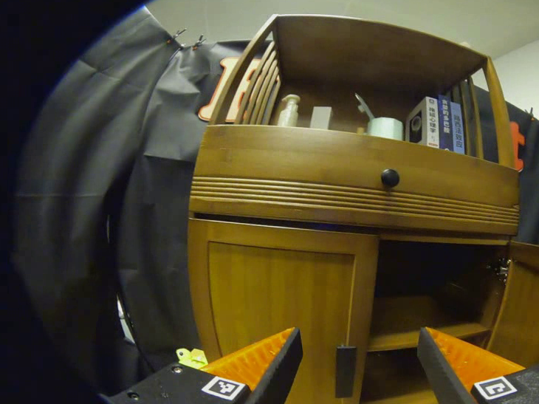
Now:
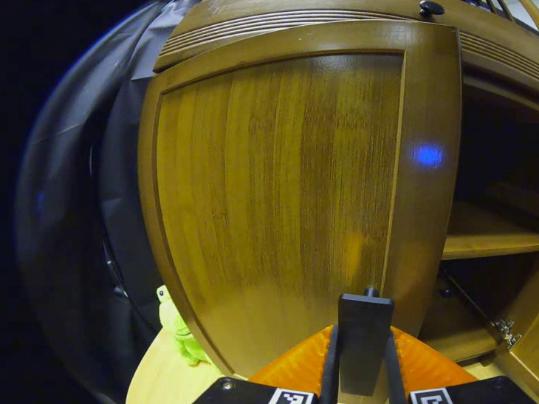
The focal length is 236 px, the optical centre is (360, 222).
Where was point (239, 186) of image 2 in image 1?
[293, 304]
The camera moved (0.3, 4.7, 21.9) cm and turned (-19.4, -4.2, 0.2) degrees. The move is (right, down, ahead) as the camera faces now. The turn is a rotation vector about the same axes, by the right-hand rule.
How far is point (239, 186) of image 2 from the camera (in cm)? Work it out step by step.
In image 1: (293, 304)
Lens distortion: too large to triangulate
Depth by eye ~ 13.3 cm
